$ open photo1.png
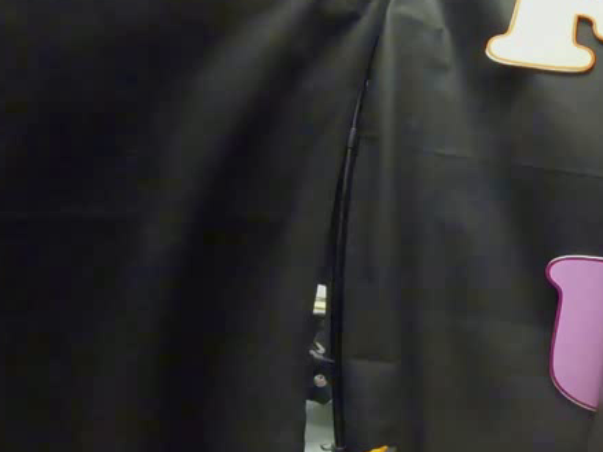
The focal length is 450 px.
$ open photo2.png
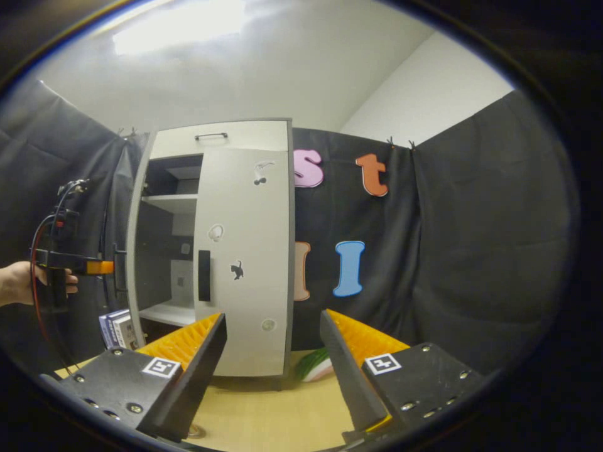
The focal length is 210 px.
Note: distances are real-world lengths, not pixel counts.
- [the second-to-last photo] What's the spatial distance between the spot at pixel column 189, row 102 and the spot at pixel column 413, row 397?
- Roughly 58.0 centimeters.
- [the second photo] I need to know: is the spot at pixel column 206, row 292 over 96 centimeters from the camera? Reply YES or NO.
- NO.
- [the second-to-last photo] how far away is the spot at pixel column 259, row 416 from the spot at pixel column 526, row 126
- Just about 63.3 centimeters.
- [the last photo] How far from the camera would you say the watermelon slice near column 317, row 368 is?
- Looks like 62.0 centimeters.
